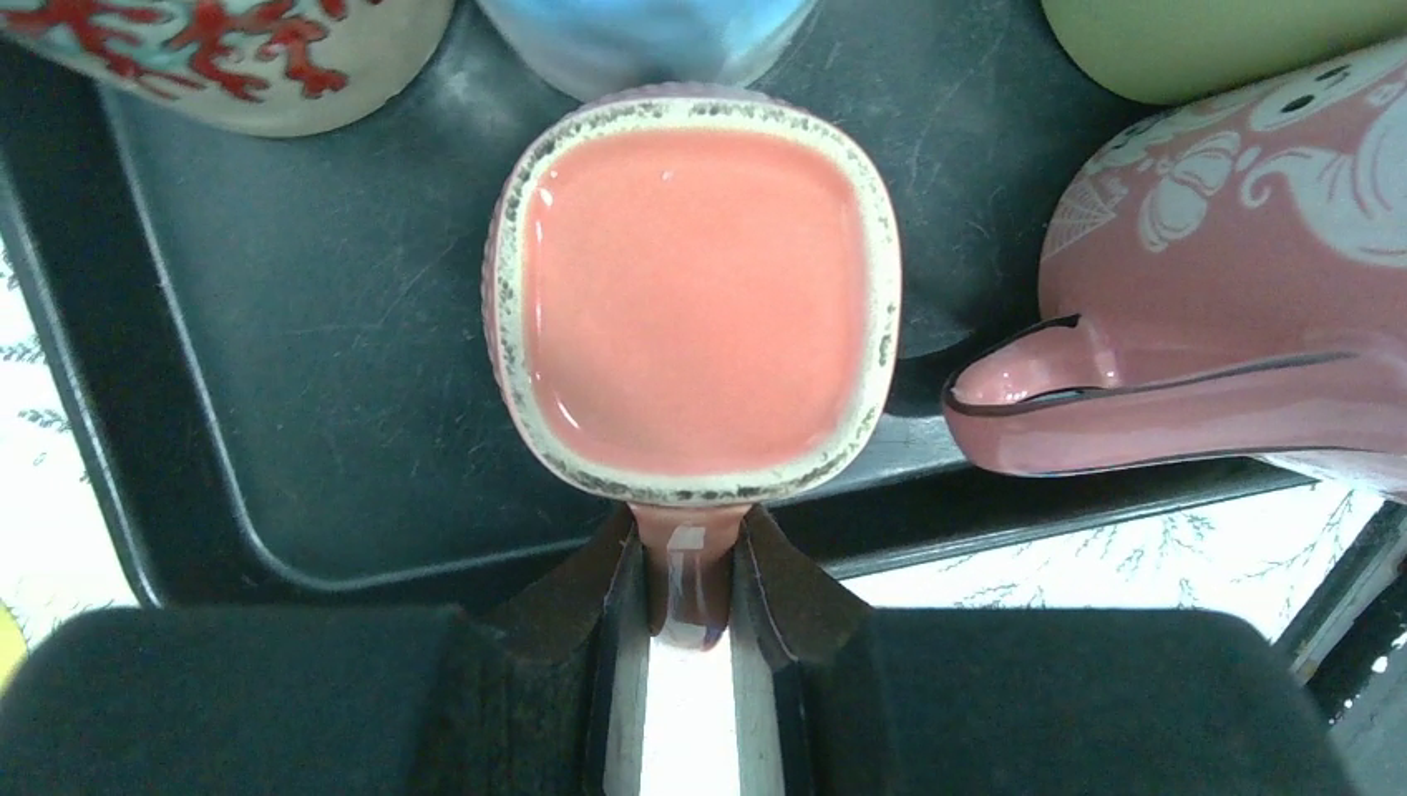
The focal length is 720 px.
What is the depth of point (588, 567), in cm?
9.8
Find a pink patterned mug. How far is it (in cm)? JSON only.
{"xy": [276, 67], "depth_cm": 13.6}
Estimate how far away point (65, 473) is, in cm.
18.6
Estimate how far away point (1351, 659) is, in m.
0.226
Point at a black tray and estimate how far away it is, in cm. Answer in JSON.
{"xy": [246, 266], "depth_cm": 17.9}
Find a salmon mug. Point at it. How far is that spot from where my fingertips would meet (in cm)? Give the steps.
Where the fingertips would meet: at (696, 495), depth ~ 14.9 cm
Salmon mug: at (691, 261), depth ~ 8.8 cm
Ahead = object depth - fingertip depth = 8.8 - 14.9 = -6.1 cm
Right of the fingertips ~ 0.0 cm
Down from the fingertips ~ -3.6 cm
Straight-line distance = sqrt(ahead**2 + right**2 + down**2) = sqrt((-6.1)**2 + 0.0**2 + (-3.6)**2) = 7.1 cm
